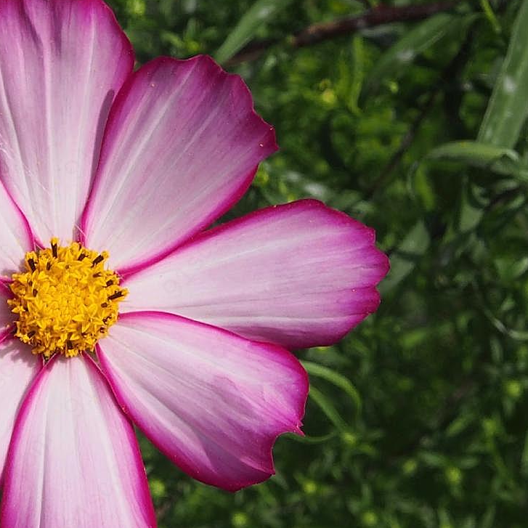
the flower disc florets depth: 6.5 in
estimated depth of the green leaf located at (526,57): 7.4 in
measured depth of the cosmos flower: 6.5 in
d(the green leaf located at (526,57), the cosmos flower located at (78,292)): 3.0 in
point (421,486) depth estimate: 10.1 in
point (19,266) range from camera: 6.7 in
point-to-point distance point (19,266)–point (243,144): 1.3 in
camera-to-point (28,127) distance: 6.5 in
